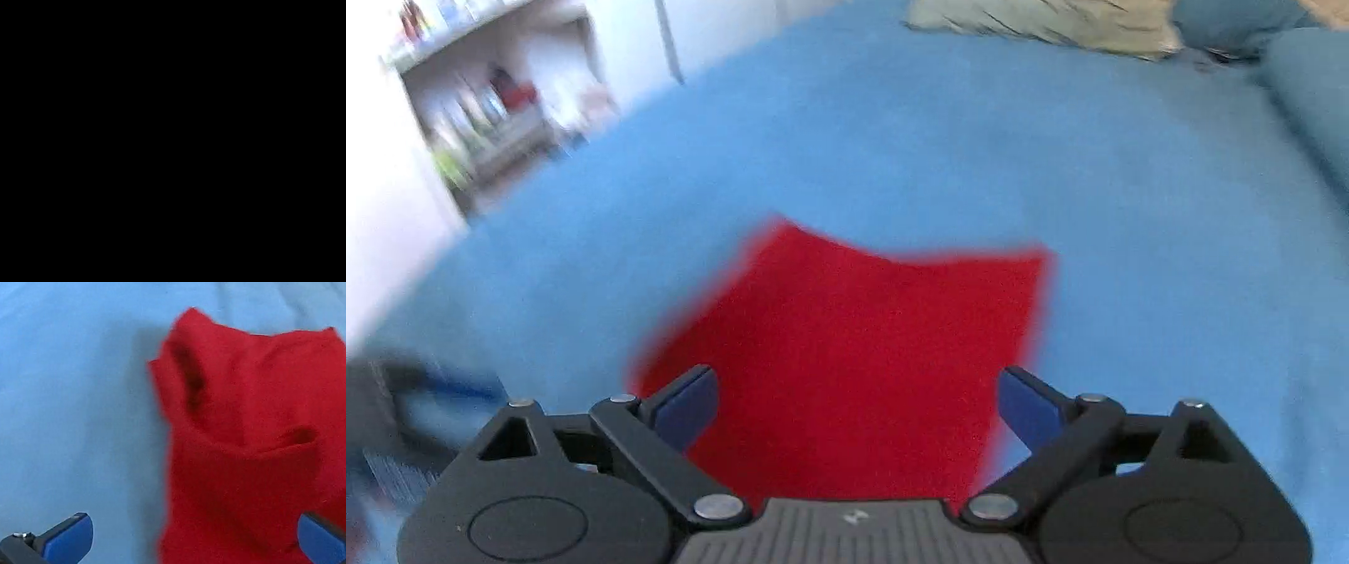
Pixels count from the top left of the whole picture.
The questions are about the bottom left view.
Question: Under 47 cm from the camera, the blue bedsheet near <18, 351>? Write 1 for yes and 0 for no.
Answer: 1

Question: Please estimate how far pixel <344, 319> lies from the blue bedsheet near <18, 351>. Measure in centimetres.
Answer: Approx. 46.2 cm

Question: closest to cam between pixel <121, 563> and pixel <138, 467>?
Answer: Pixel <121, 563>

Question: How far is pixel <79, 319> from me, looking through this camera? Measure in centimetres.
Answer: Approx. 36.6 cm

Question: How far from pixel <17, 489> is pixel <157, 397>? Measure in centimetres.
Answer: Approx. 14.5 cm

